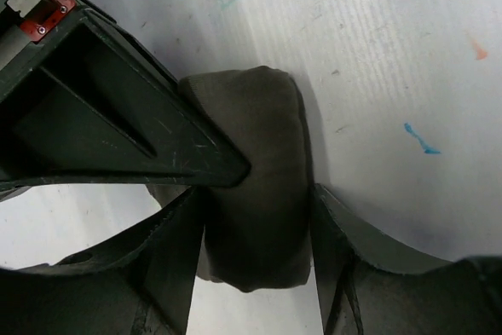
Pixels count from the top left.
Distance from the fingertips to the underwear at (265, 131): 1 in.
